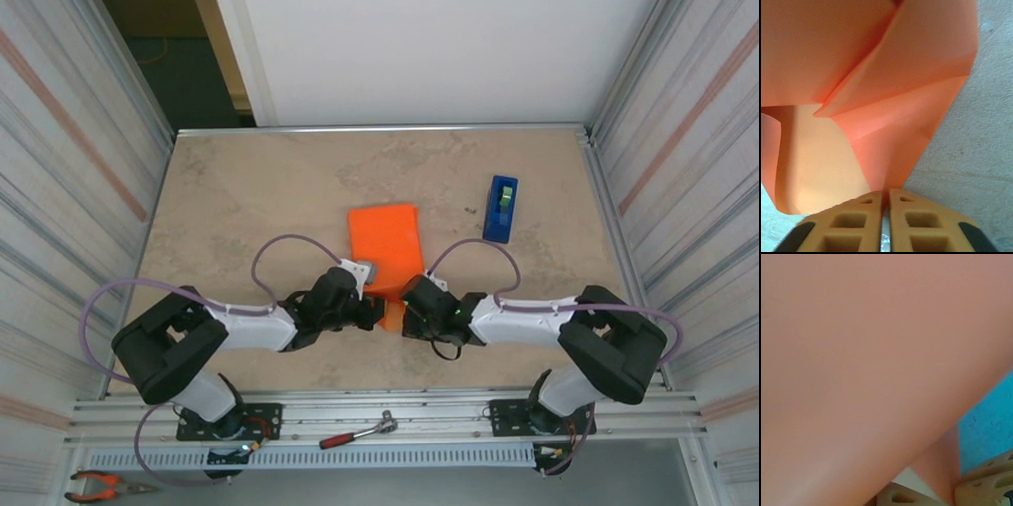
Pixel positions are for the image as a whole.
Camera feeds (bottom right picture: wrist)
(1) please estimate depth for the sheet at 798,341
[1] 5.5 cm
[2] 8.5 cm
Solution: 1
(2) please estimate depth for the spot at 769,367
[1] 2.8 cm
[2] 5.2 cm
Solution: 2
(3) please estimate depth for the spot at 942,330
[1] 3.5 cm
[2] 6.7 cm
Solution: 2
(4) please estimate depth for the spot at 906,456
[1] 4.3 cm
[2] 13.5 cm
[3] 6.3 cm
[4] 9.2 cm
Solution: 3
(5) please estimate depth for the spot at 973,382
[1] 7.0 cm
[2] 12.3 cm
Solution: 1
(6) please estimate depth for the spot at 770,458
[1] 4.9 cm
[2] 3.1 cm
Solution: 1
